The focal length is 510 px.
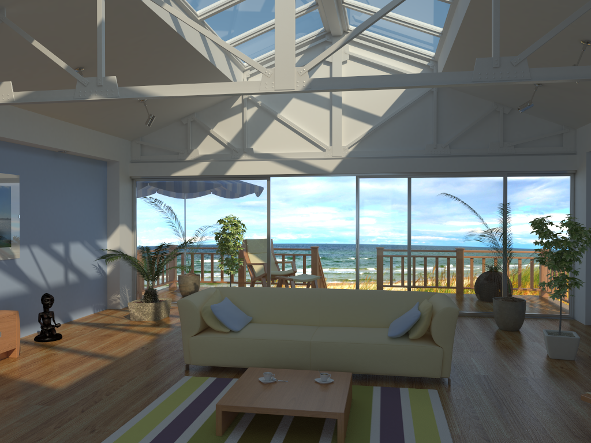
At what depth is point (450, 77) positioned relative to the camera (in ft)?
10.9

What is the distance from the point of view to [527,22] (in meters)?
4.42

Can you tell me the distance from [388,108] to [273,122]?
168 cm

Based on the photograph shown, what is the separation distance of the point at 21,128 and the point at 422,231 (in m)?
5.17

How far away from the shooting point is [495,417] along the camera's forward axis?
352 cm

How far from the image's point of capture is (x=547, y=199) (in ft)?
22.9

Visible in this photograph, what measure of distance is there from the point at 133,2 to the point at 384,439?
3.97 m

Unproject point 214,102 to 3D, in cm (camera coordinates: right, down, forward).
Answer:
(-120, -178, 764)

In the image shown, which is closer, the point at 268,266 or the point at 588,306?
the point at 588,306

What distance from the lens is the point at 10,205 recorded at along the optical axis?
5641 mm

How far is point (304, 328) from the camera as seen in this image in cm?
472

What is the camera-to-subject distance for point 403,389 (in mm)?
4047

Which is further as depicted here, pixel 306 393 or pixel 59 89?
pixel 59 89

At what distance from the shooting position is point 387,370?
421cm

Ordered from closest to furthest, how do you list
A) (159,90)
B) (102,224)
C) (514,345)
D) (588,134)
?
(159,90) → (514,345) → (588,134) → (102,224)

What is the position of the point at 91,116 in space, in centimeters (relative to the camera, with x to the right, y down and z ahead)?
(-257, -132, 646)

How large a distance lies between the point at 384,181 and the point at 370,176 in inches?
8.3

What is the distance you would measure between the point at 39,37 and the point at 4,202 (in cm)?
205

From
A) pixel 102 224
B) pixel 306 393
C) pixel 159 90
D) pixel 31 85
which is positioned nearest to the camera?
pixel 306 393

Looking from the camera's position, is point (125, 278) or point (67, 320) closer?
point (67, 320)

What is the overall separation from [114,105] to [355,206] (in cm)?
856

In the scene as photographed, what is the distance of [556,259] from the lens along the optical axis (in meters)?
4.93

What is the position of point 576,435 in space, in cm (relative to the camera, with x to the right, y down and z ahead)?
(178, 135, 323)
